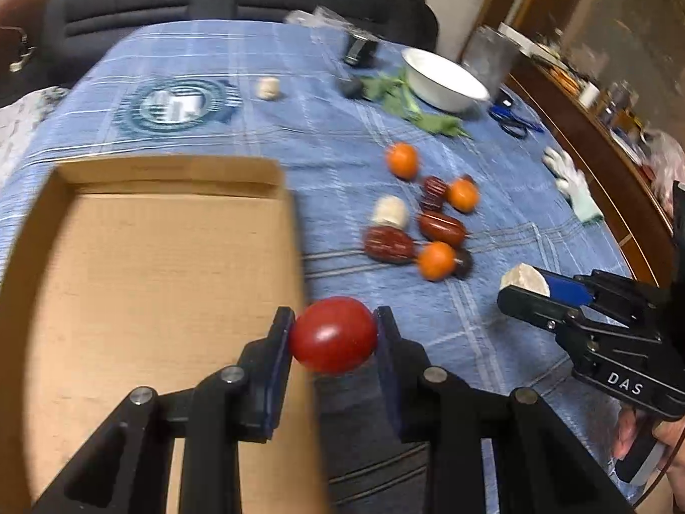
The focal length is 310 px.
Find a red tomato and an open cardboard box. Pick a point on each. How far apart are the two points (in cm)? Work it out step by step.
Red tomato: pixel (333, 334), depth ≈ 9.9 cm
Open cardboard box: pixel (146, 271), depth ≈ 18.3 cm
Gap across the image ≈ 12.7 cm
Depth gap = 18.3 - 9.9 = 8.4 cm
Total distance = √(gap across the image² + depth gap²) = √(12.7² + 8.4²) = 15.2 cm
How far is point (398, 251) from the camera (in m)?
0.228
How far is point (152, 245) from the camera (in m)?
0.196
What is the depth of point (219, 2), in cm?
87.2
